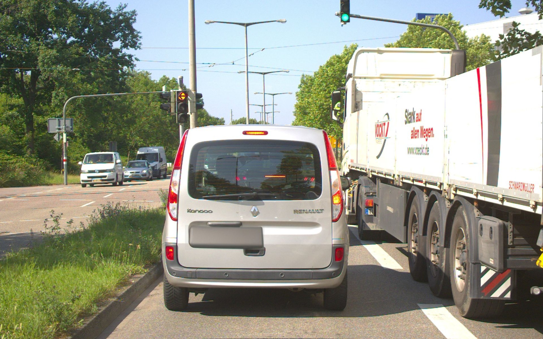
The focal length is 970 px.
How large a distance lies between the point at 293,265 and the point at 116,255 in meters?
3.73

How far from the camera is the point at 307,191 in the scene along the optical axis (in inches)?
348

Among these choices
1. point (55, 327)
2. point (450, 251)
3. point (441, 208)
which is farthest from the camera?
point (441, 208)

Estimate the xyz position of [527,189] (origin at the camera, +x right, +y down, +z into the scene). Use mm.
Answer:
(1753, 157, 6601)

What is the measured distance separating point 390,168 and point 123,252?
163 inches

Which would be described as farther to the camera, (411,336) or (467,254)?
(467,254)

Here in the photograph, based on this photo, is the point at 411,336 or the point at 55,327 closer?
the point at 55,327

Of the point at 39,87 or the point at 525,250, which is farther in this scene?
the point at 39,87

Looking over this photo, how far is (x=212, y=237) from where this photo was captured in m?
8.93

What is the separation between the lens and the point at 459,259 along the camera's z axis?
930 centimetres

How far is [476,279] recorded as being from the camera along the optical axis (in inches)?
333

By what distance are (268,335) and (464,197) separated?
7.35 feet

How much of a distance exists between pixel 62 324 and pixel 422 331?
3107 mm

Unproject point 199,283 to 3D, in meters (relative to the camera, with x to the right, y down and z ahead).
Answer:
(-0.64, 1.05, 8.74)

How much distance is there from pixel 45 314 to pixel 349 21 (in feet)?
68.5

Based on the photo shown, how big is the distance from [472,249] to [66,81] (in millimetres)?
64525

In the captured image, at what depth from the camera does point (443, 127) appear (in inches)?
387

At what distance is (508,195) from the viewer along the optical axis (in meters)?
7.17

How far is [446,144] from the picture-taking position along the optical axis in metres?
9.76

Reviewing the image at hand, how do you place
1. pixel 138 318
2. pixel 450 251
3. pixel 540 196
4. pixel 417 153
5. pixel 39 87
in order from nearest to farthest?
pixel 540 196 → pixel 138 318 → pixel 450 251 → pixel 417 153 → pixel 39 87

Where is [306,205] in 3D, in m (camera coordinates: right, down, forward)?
(0.33, 0.35, 8.73)

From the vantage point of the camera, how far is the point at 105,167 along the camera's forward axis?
51.3 meters

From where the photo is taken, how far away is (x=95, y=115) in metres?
73.1
